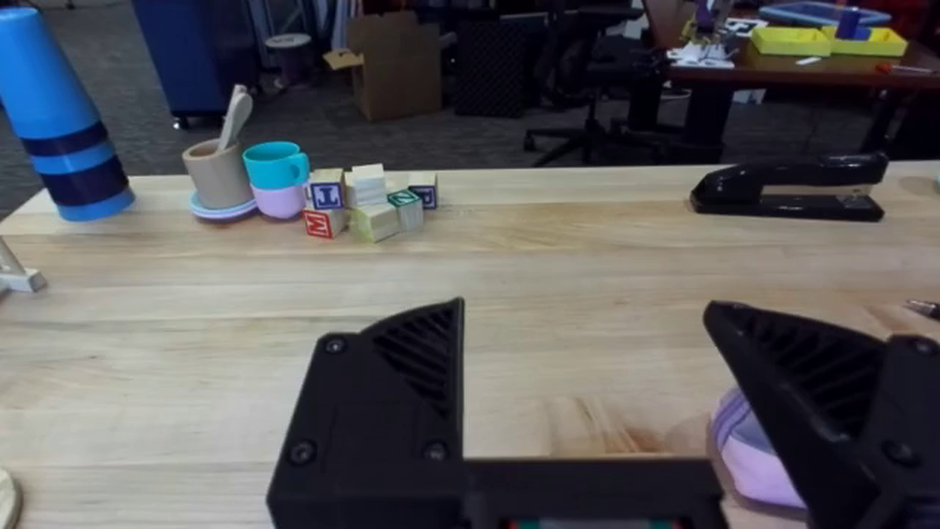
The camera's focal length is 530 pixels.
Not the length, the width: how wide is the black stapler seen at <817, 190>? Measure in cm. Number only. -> 5.5
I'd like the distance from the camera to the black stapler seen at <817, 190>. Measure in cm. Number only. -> 54.8
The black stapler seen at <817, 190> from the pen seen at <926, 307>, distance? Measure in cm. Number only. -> 15.9
